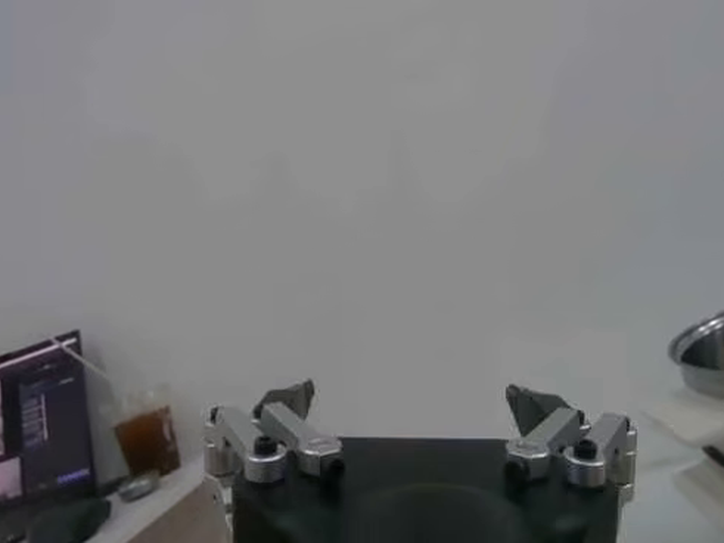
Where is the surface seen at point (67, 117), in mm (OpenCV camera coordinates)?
(-469, -246, 800)

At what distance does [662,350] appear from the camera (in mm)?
634

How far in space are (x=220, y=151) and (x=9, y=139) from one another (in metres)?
0.365

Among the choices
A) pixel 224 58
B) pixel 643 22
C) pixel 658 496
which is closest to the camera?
pixel 658 496

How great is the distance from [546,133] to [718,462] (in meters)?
0.469

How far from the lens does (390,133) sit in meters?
0.703

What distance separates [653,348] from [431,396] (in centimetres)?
31.4

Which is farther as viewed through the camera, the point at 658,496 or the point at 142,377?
the point at 142,377

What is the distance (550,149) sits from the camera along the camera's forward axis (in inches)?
26.05

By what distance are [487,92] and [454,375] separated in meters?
0.405

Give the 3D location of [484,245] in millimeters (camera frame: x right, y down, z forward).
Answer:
(174, -36, 678)

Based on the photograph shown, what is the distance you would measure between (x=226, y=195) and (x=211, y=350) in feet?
0.776

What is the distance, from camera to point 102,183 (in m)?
0.788

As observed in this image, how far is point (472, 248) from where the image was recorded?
682 millimetres

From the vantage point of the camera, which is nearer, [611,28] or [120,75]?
[611,28]

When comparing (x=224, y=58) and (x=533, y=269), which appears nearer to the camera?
(x=533, y=269)

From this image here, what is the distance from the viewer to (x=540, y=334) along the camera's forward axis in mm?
665

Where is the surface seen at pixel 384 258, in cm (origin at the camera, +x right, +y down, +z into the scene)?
(3.3, -1.8, 70.5)

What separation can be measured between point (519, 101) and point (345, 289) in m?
0.365

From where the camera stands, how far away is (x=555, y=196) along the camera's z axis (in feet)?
2.167

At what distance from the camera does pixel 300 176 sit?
2.389 ft

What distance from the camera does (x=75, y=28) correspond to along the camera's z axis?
31.36 inches

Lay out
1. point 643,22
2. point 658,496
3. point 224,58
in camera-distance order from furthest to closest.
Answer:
point 224,58
point 643,22
point 658,496
